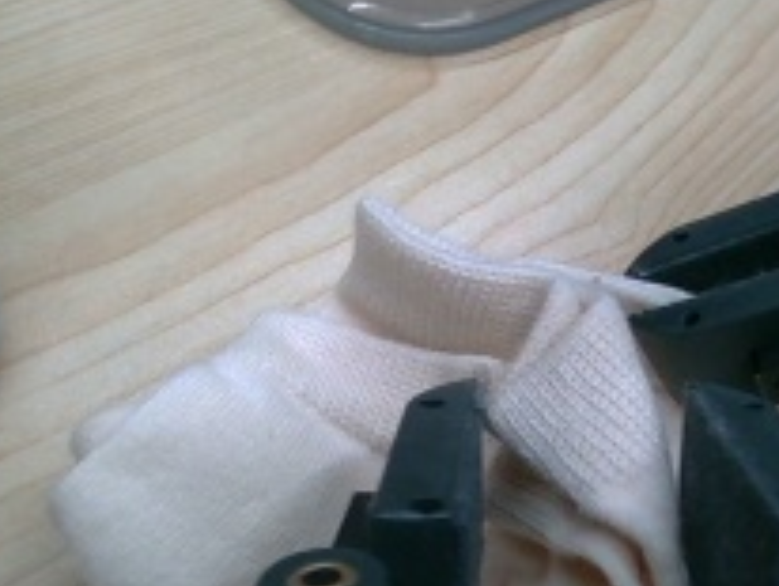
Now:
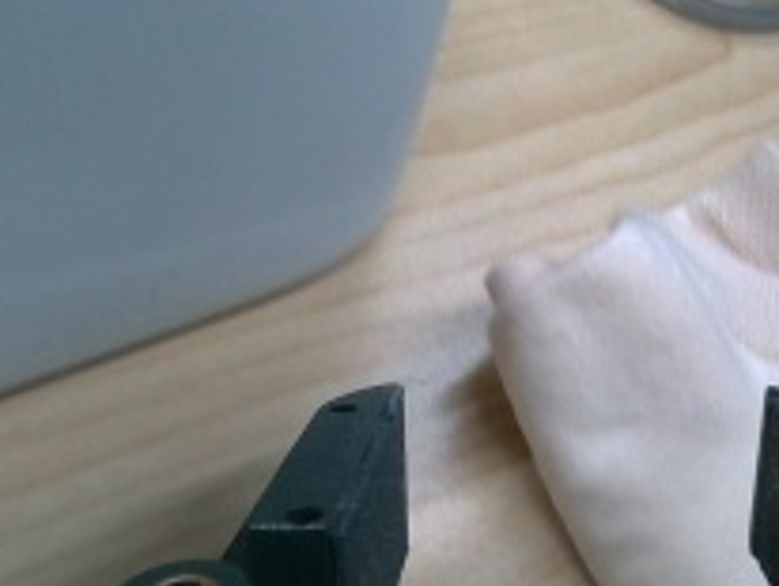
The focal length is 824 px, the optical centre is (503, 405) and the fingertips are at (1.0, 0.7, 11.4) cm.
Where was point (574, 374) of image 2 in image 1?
[147, 555]
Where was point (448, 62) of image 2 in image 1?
[92, 158]
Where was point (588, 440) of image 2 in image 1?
out of view
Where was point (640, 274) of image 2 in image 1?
[204, 419]
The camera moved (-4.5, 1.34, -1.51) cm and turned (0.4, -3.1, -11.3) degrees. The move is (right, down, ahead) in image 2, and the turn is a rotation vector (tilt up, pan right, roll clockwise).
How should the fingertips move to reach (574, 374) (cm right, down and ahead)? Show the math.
Match in image 1: (147, 555)
Lens distortion: small
Corrected for the turn = (147, 555) rotated by (-0.4, 3.1, 11.3) degrees = (176, 491)
Parallax in x = 176 - 574 = -398 px
Pixels from centre = 176 - 503 = -327 px
Depth = (focal length * move right - pixels from centre * move ahead) / parallax = (824 * (-4.5) - (-327) * (-1.51)) / (-398) = (-3708 - 493.77) / (-398) = -4201.77 / (-398) = 10.6 cm
Right of the camera = (x - centre x) * depth / focal length = (574 - 503) * 10.6 / 824 = 0.9 cm
Down from the camera = (y - centre y) * depth / focal length = (374 - 405) * 10.6 / 824 = -0.4 cm
From the fingertips = (right, down, depth) - fingertips = (0.9, -0.4, 10.6) - (1.0, 0.7, 11.4) = (-0.1, -1.1, -0.8) cm
If I closed now, would that point be between the fingertips? maybe
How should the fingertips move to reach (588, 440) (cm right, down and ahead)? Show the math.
Match in image 1: out of view, so can't triangulate
Depth: about 11.2 cm
Right of the camera = (x - centre x) * depth / focal length = (588 - 503) * 11.2 / 824 = 1.2 cm
Down from the camera = (y - centre y) * depth / focal length = (440 - 405) * 11.2 / 824 = 0.5 cm
From the fingertips = (right, down, depth) - fingertips = (1.2, 0.5, 11.2) - (1.0, 0.7, 11.4) = (0.2, -0.2, -0.2) cm
If I closed now, would that point be between the fingertips? yes
